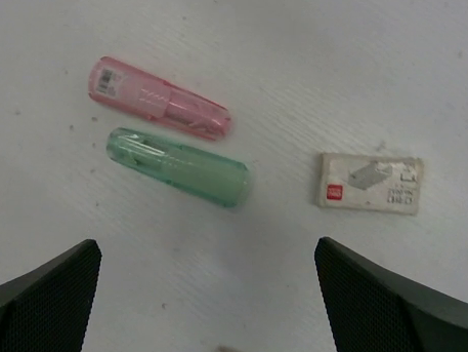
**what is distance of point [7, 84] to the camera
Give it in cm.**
About 24.4 cm

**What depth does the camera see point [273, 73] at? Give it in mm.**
About 237 mm

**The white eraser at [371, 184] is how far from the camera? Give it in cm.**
About 22.1 cm

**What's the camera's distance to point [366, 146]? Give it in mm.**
About 237 mm

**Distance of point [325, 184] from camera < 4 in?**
No

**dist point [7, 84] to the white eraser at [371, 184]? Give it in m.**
About 0.225 m

